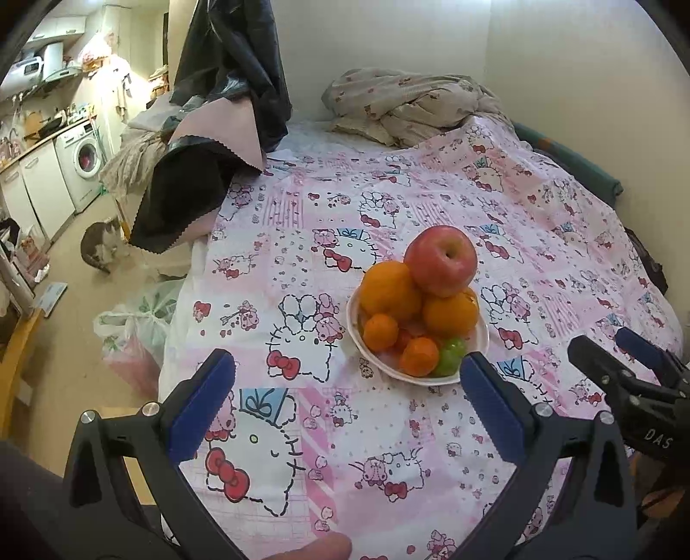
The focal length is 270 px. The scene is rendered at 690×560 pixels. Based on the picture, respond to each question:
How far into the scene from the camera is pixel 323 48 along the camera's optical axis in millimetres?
1103

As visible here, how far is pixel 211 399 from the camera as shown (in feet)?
0.27

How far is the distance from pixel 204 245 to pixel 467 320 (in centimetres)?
44.0

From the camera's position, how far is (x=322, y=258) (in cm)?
43.5

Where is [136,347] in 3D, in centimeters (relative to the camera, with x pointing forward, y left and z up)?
(51.8, 55.3, -18.9)

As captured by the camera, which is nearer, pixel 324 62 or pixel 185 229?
pixel 185 229

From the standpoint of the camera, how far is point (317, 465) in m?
0.20

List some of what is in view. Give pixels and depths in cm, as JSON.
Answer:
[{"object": "white bowl", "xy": [481, 340], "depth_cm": 31.9}, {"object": "apple", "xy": [440, 260], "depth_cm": 26.5}, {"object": "bed", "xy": [560, 241], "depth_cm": 54.9}, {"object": "green grape", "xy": [451, 356], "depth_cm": 28.1}]

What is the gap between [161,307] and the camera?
587mm

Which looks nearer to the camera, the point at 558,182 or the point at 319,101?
the point at 558,182

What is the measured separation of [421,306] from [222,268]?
0.31m

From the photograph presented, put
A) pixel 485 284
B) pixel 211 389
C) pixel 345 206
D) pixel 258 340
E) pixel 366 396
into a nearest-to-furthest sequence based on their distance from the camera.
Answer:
1. pixel 211 389
2. pixel 366 396
3. pixel 258 340
4. pixel 485 284
5. pixel 345 206

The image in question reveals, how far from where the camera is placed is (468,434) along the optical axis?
0.24m

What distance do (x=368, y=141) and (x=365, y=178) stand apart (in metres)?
0.47

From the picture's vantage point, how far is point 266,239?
448mm

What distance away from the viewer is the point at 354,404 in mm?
263

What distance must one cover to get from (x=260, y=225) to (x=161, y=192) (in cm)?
20.4

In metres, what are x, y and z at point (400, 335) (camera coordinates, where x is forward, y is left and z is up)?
(0.314, -0.066, -0.072)
